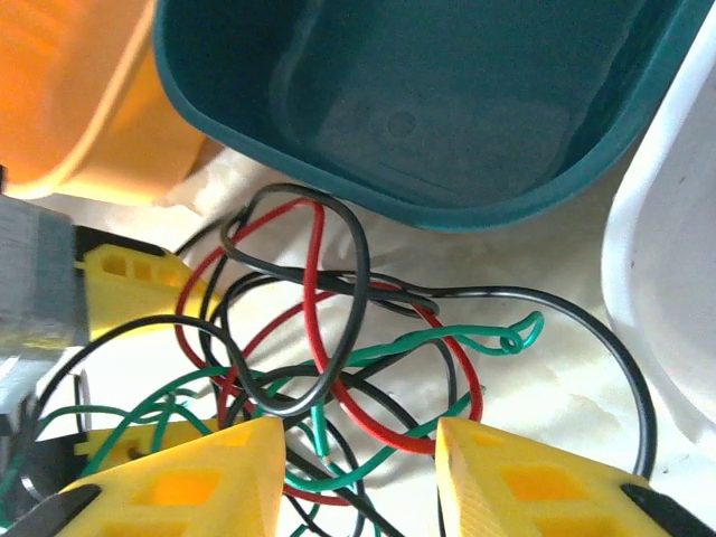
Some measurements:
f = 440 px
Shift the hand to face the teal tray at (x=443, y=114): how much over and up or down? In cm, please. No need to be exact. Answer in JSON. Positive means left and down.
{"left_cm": -4, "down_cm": -5}
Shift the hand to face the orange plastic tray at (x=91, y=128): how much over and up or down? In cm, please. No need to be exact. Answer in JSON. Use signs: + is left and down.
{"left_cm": 10, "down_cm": -5}
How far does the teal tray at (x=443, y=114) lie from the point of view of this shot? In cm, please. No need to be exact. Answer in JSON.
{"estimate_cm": 18}
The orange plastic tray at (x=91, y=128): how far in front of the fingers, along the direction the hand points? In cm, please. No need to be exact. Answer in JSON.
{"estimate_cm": 11}
